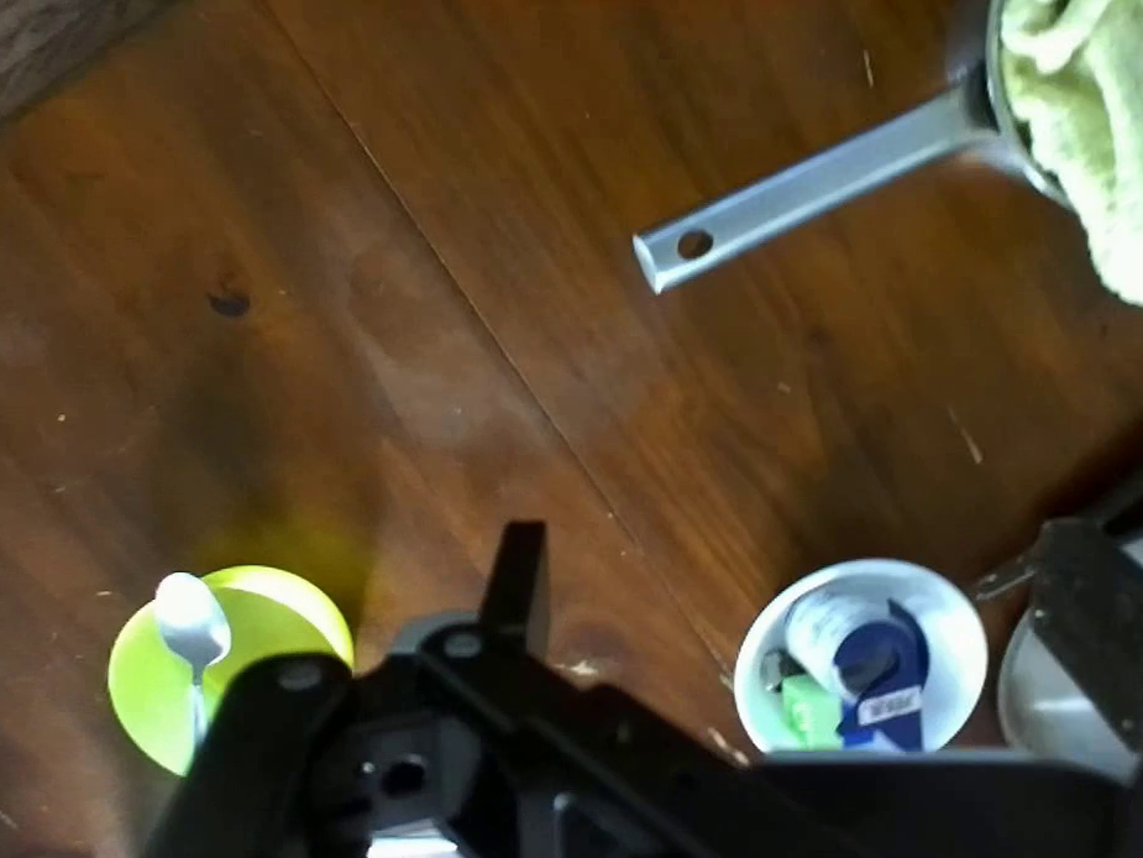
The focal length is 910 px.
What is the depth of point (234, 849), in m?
0.08
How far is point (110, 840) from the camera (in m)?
0.53
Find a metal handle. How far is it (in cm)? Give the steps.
Pixel: (945, 125)
Opposite edges: (641, 264), (984, 107)
Apparent span = √((984 - 641)² + (264 - 107)²) = 377 px
Actual span ≈ 15.1 cm
Depth = focal length × actual span / apparent span = 910 × 15.1 / 377 = 36.4 cm
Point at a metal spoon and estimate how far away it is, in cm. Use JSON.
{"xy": [193, 626], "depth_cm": 43.5}
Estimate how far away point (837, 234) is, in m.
0.45
